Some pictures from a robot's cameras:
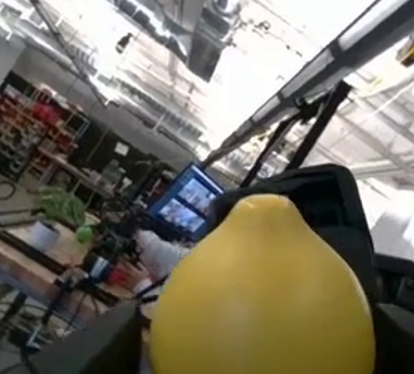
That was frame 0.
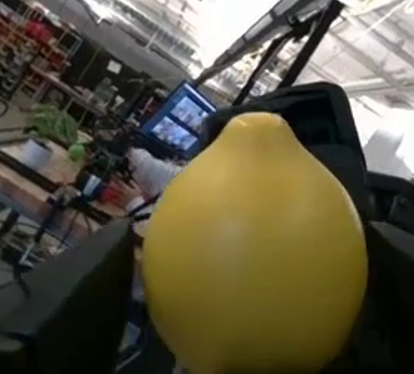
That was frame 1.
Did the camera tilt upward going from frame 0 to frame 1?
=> no
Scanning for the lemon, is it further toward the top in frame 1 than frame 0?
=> yes
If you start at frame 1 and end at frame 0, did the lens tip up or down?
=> up
